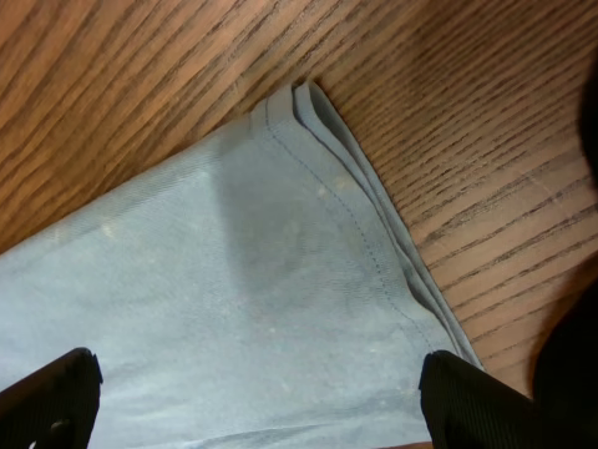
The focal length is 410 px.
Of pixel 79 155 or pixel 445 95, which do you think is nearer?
pixel 445 95

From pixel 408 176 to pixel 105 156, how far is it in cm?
11.9

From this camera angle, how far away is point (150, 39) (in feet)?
0.440

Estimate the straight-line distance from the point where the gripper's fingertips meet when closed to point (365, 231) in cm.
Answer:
8.2

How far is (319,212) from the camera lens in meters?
0.159

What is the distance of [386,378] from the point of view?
0.650ft

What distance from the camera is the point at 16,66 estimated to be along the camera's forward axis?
14.4 centimetres

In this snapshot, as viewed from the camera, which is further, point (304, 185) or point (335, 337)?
point (335, 337)

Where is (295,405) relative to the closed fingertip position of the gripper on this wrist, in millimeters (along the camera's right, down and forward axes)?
(8, 63, 124)

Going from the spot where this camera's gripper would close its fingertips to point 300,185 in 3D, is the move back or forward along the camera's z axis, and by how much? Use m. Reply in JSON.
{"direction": "forward", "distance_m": 0.059}

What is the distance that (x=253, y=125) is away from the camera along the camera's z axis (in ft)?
0.475

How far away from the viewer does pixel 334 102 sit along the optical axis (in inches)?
5.45

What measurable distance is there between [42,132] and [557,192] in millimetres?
195

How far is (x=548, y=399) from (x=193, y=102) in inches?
7.25

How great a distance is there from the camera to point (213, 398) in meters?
0.226

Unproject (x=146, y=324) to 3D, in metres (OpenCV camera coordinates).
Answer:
(-0.080, 0.052, 0.204)

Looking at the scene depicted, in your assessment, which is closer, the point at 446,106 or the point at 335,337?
the point at 446,106

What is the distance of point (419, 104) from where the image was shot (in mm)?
135

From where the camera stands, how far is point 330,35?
0.128 meters

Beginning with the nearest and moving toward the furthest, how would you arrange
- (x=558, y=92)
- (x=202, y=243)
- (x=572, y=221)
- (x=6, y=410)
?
(x=6, y=410)
(x=558, y=92)
(x=572, y=221)
(x=202, y=243)

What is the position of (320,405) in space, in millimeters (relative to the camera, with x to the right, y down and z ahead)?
(11, 96, 215)

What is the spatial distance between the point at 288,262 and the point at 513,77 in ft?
0.336

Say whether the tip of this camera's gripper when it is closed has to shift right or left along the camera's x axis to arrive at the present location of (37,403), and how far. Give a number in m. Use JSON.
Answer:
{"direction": "left", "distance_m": 0.036}

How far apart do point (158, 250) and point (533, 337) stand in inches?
6.47

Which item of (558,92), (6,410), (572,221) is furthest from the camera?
(572,221)

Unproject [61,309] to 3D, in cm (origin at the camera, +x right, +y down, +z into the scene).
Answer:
(-12.9, 4.7, 20.8)

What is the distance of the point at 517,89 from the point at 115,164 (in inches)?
5.79
